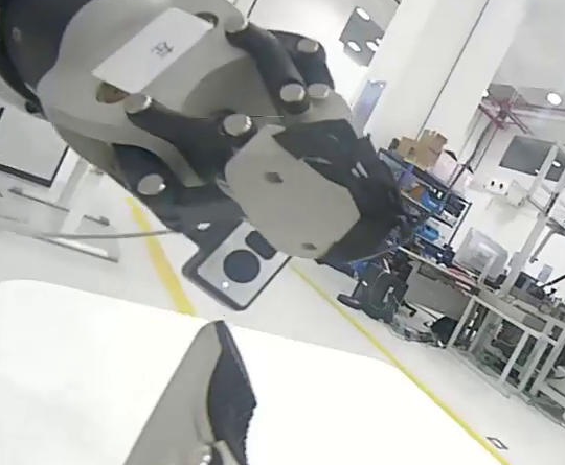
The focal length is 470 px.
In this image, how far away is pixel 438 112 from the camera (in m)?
5.099

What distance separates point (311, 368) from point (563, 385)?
3.943 m

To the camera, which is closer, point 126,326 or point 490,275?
point 126,326

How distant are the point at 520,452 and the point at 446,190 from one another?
129.00 inches

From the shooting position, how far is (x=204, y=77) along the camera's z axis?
0.599 feet

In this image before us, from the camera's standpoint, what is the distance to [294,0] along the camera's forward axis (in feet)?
25.953

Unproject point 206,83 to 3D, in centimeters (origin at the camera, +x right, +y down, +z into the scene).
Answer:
(-2.1, -4.9, 18.3)

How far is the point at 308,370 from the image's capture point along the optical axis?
69.4 centimetres

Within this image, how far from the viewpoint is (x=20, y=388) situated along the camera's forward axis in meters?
0.452

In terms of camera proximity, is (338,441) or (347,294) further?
(347,294)

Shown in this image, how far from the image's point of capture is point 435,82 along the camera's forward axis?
5.065m

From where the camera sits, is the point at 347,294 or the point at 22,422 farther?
the point at 347,294

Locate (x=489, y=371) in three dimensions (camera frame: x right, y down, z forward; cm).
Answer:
(189.3, 130.8, 397.8)

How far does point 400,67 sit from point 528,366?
335.7 cm

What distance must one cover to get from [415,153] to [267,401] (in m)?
4.817

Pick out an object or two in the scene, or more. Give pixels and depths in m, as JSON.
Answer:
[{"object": "table", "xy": [63, 441], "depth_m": 0.403}]

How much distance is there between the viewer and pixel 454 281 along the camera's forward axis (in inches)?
170.43

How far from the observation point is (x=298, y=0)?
25.914 ft
